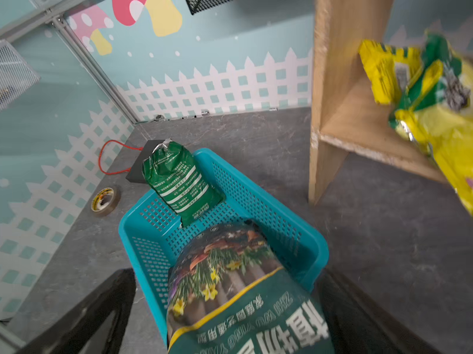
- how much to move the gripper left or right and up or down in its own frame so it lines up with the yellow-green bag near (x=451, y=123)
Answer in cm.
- 19.7 cm right; 4.6 cm up
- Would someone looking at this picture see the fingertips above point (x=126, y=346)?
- yes
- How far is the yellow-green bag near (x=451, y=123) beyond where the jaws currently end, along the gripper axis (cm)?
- 11.2 cm
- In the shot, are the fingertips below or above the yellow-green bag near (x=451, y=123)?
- below
